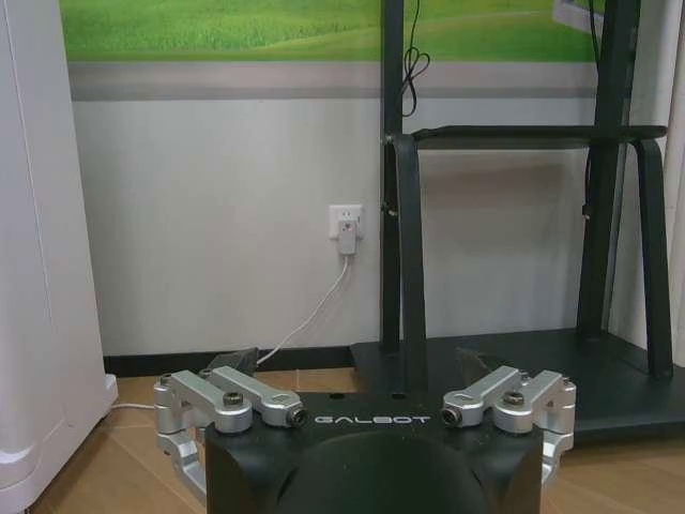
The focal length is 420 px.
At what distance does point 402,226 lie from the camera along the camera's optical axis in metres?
0.795

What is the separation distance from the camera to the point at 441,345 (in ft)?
3.484

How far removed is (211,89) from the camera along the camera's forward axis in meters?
0.981

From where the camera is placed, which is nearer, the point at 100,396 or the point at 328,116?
the point at 100,396

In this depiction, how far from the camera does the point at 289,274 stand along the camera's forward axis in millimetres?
1082

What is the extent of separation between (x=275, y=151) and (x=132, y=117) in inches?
13.46

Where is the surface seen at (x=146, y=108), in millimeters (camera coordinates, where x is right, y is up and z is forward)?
(-446, 357, 977)

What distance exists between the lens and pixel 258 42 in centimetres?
96.9

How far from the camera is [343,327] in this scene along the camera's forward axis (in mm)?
1119

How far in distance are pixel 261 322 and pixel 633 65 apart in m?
1.138

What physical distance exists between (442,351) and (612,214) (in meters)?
0.523

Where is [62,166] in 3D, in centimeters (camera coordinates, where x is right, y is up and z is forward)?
(-45.7, 15.8, 69.4)

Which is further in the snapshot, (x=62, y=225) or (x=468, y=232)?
(x=468, y=232)

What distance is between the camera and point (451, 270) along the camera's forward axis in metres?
1.116

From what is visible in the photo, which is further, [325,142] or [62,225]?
[325,142]

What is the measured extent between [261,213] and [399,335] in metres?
0.458

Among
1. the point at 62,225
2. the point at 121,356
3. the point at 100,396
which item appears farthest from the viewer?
the point at 121,356

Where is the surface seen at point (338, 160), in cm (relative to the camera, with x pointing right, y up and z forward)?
(0.6, 24.9, 103.7)

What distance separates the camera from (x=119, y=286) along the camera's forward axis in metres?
1.052

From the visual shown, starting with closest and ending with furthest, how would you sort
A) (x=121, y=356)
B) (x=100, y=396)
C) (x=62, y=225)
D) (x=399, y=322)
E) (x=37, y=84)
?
(x=37, y=84) < (x=62, y=225) < (x=100, y=396) < (x=399, y=322) < (x=121, y=356)

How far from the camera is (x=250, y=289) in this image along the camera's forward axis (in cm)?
108.1

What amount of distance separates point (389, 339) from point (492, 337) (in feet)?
1.001

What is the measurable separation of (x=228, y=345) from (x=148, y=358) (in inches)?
8.20
